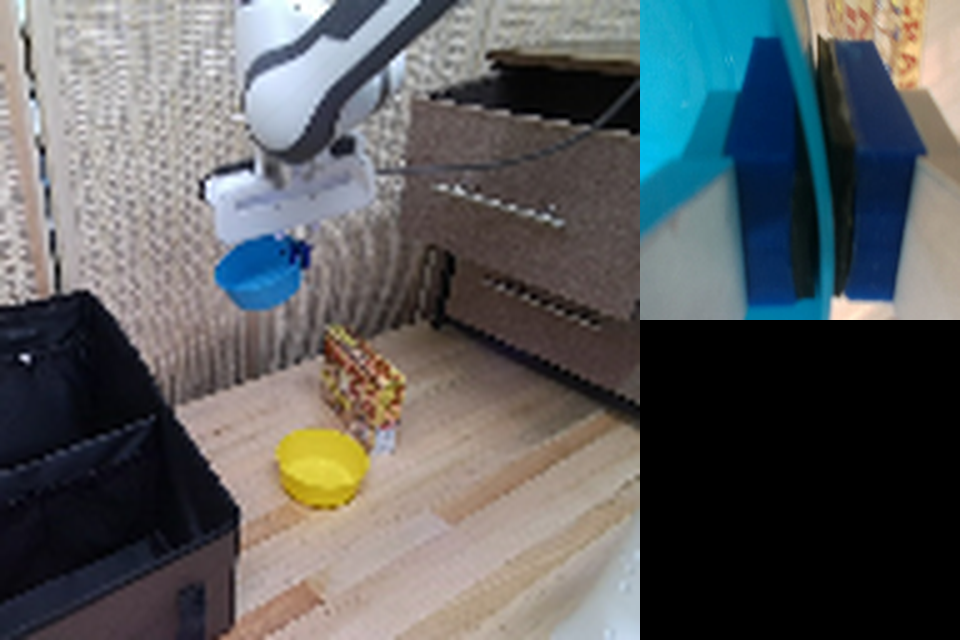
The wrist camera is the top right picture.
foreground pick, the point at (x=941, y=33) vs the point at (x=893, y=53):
point at (x=893, y=53)
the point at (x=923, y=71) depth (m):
0.363
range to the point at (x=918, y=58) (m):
0.226
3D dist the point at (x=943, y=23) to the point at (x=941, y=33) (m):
0.008
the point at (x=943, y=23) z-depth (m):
0.347
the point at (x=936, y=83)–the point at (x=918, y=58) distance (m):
0.165
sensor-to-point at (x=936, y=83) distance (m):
0.372
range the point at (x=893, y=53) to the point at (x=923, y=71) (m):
0.158
